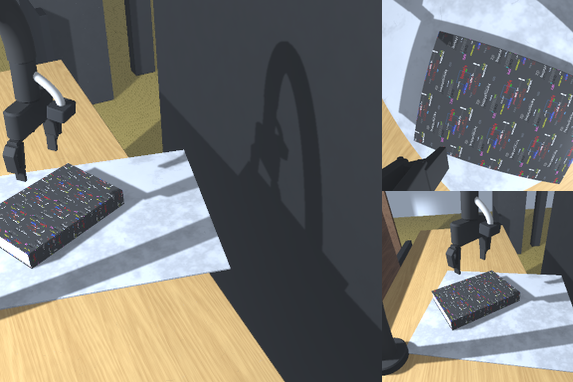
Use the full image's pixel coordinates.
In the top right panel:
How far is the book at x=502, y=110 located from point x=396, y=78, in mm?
Straight line: 184 millimetres.

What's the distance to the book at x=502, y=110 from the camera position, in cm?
Estimated at 20.2 centimetres.

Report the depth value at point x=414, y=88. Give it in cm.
Estimated at 25.4 centimetres.

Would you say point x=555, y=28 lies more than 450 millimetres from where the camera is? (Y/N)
N.

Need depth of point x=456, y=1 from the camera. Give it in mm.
Close to 222 millimetres.

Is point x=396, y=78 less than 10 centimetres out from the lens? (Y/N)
N.

